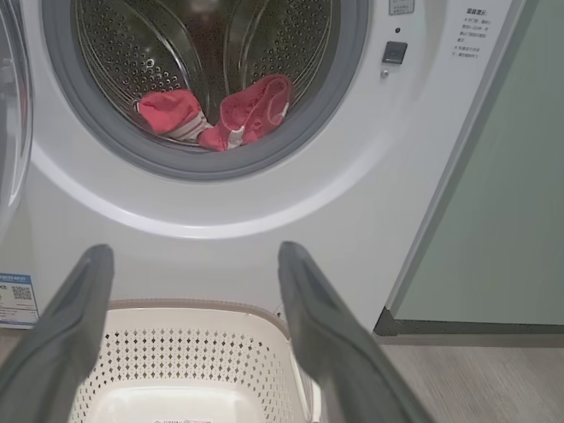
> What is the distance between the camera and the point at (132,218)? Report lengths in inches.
21.8
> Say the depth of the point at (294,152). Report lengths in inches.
21.9
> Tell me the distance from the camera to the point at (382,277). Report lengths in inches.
26.1
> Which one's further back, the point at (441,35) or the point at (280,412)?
point at (280,412)
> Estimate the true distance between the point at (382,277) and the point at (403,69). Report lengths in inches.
11.8
